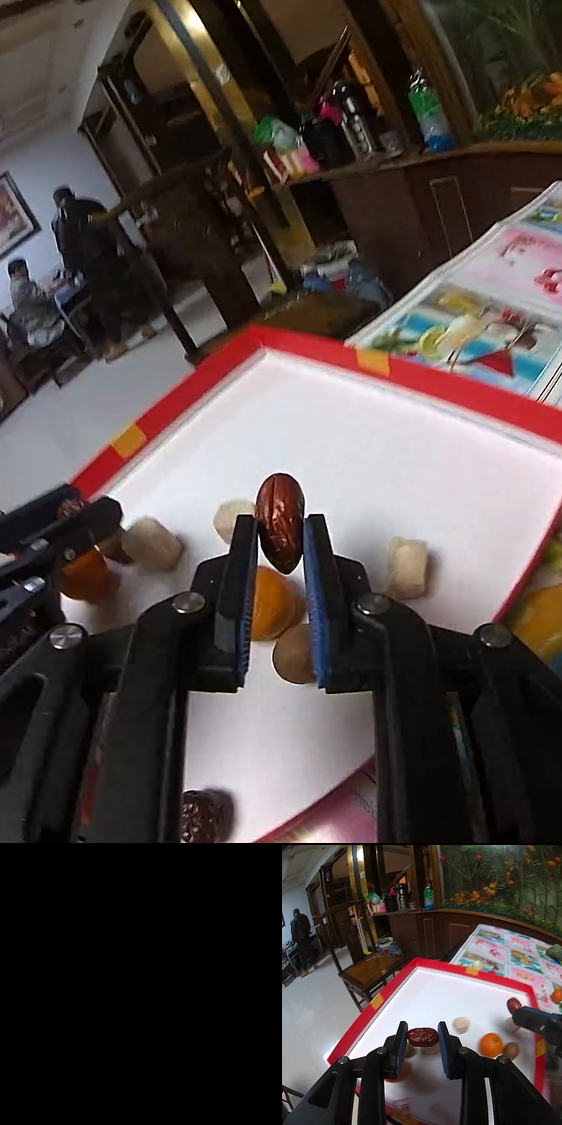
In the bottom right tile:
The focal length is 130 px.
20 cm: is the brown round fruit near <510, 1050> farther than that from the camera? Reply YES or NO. NO.
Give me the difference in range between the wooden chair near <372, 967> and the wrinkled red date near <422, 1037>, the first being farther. 79.7 cm.
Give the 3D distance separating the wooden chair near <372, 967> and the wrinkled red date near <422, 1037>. 88.8 cm.
